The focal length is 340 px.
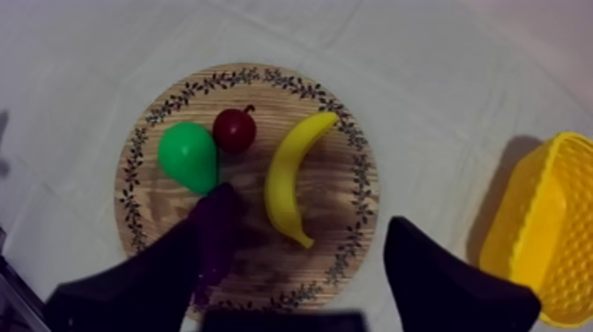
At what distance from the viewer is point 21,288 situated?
0.331m

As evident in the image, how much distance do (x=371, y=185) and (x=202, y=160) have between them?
185 millimetres

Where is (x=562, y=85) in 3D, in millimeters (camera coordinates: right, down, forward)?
(427, -137, 443)

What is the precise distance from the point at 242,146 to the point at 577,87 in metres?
0.556

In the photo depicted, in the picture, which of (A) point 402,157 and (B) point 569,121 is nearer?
(A) point 402,157

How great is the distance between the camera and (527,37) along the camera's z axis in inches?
17.73

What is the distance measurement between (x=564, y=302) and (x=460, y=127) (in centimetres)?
28.0

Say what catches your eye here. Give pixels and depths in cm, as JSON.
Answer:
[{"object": "yellow basket", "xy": [539, 230], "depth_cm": 39.5}]

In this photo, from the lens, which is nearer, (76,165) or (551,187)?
(76,165)

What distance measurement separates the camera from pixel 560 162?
0.376 m

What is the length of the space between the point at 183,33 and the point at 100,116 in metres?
0.153

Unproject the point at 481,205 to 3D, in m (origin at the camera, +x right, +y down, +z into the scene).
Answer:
(0.224, 0.049, 0.397)

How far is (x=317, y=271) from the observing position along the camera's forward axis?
0.361 m

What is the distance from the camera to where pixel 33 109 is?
0.374 metres

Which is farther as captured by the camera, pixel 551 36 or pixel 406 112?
pixel 551 36

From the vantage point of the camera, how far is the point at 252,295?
1.160 feet

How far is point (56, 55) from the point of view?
390 mm

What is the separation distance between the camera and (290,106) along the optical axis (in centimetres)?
39.2
